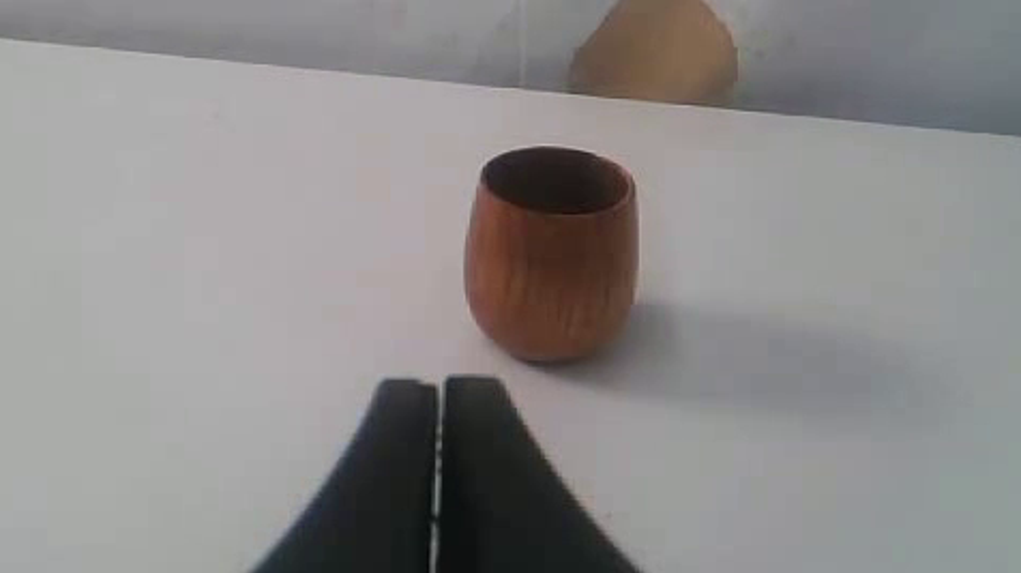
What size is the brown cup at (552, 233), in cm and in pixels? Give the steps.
Actual size: about 9.8 cm
Endpoints: (552, 147), (552, 361)
Size in pixels = 361 - 147 = 214 px
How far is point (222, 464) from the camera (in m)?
0.40
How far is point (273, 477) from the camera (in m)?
0.39
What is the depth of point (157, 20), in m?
0.81
